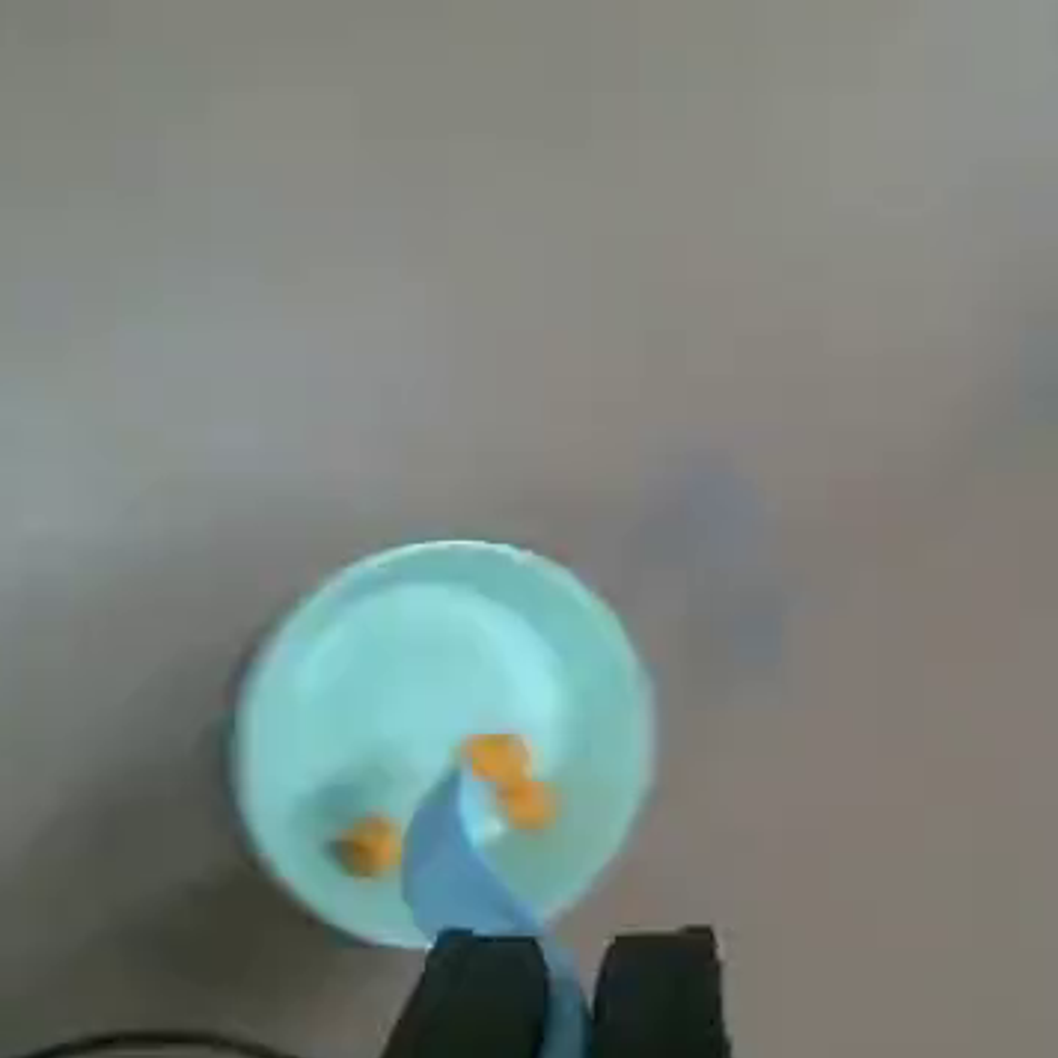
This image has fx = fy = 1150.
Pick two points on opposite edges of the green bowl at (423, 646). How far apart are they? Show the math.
True size ≈ 12.2 cm
Opposite edges: (236, 782), (653, 697)
Apparent size = √((653 - 236)² + (782 - 697)²) = 426 px
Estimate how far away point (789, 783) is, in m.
0.428
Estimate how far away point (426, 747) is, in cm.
36.9
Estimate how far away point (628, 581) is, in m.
0.398
